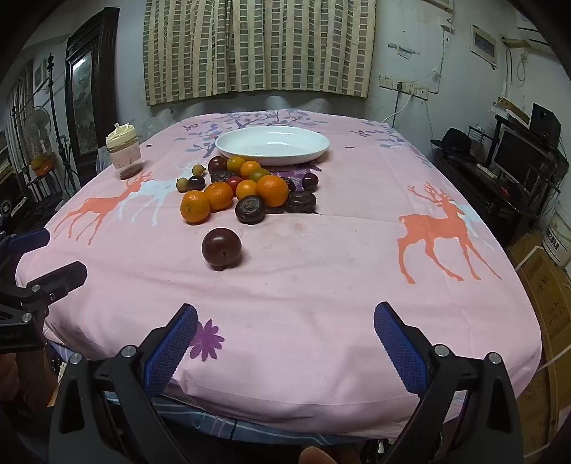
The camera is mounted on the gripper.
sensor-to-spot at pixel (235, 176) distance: 33 centimeters.
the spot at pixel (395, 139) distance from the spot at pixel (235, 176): 54 centimeters.
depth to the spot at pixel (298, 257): 23 centimeters.
